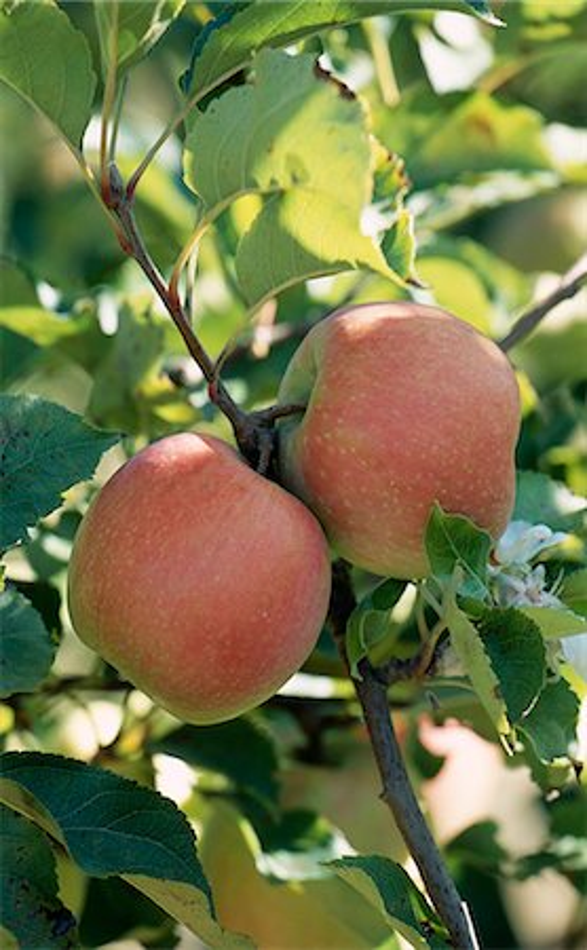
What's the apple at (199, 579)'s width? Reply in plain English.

I'd say 77mm.

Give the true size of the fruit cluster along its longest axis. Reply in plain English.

I'd guess 138mm.

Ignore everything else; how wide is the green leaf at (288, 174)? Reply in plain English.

Looks like 60mm.

